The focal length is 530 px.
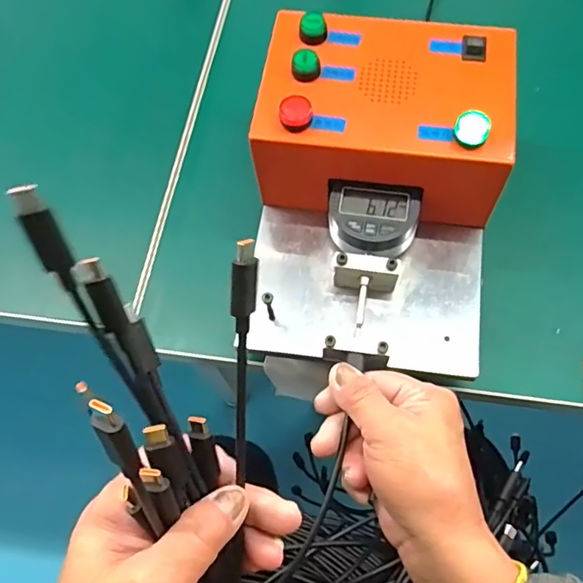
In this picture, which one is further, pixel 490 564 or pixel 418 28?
pixel 418 28

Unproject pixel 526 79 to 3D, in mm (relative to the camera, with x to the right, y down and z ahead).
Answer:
(194, -174, 438)

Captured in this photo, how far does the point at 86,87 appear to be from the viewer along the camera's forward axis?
1072 millimetres

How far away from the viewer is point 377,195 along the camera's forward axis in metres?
0.333

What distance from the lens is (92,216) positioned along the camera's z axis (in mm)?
1236

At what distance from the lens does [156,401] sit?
0.682 feet

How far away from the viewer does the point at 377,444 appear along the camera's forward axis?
254mm

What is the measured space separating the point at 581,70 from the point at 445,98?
0.201 meters

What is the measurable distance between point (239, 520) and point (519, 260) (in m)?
0.307

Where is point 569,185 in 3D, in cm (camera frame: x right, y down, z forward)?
(21.7, -8.2, 40.6)

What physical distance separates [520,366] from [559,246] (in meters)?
0.098

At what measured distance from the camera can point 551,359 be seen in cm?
37.5

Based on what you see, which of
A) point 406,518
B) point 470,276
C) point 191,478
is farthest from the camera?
point 470,276

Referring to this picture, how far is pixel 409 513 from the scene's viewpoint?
242 mm

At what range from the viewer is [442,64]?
0.327 m

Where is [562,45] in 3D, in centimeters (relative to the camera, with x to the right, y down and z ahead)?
(23.0, -20.8, 45.1)

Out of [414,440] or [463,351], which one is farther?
[463,351]

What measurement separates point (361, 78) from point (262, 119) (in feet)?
0.215

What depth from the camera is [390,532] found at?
263 mm

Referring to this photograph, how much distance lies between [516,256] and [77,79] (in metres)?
0.943

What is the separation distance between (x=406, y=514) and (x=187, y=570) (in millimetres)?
107

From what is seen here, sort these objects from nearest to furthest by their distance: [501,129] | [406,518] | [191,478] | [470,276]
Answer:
[191,478], [406,518], [501,129], [470,276]
